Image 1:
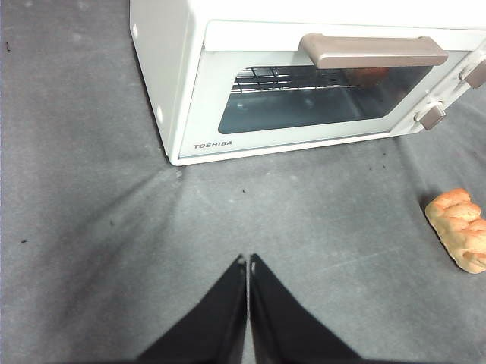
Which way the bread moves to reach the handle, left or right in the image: left.
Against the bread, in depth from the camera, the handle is closer.
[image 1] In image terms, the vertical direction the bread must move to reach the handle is up.
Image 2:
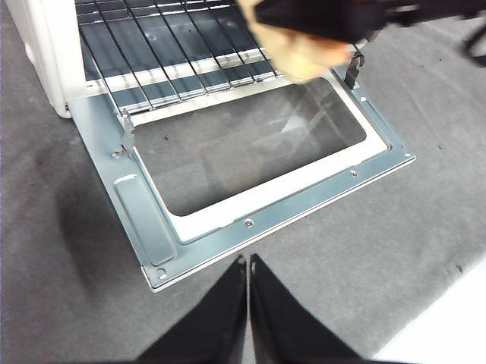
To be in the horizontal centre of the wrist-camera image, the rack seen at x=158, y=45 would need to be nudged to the right.
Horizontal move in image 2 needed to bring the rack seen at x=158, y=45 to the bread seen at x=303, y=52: right.
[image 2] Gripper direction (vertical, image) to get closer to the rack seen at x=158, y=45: up.
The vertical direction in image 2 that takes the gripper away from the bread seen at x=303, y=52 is down.
